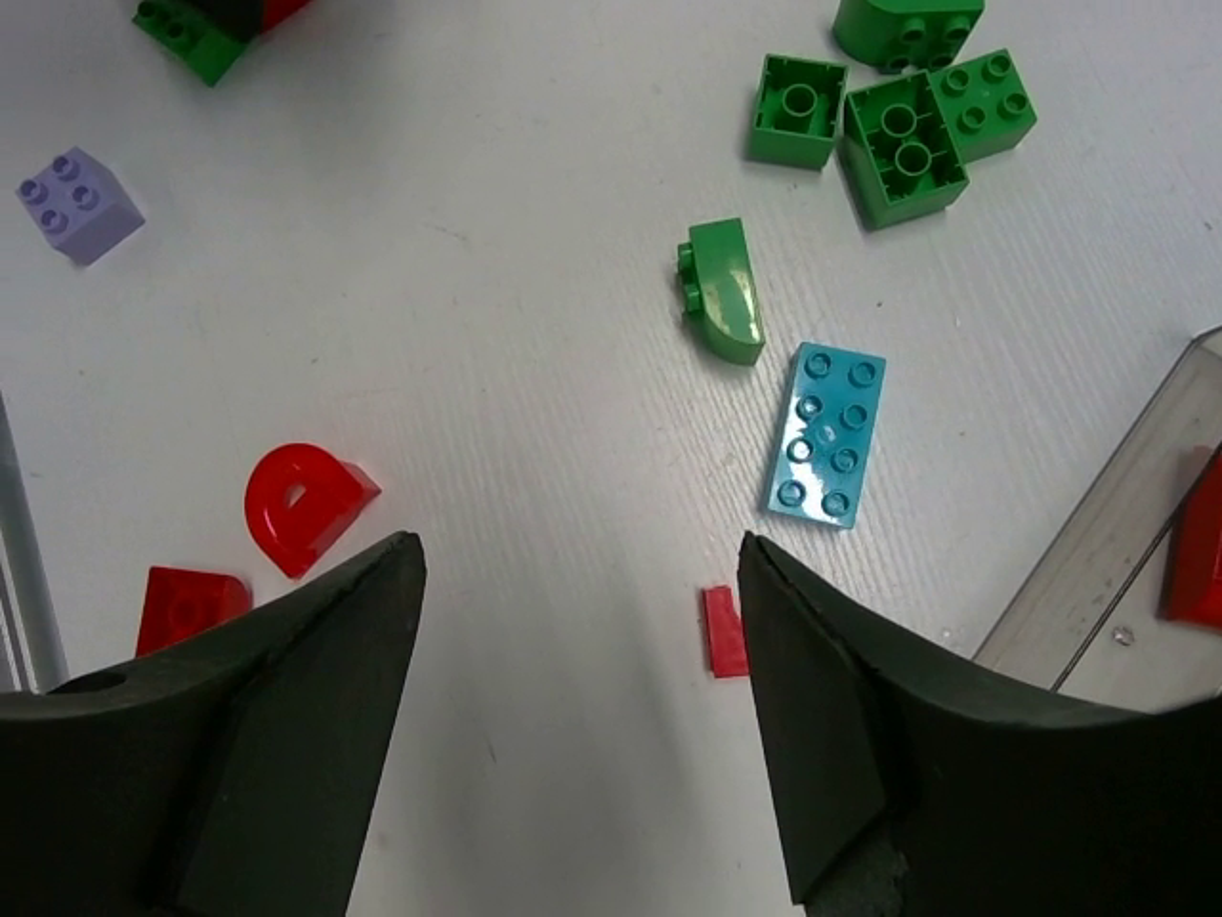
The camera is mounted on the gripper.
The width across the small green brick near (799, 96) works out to 31 mm.
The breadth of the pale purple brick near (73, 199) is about 37 mm.
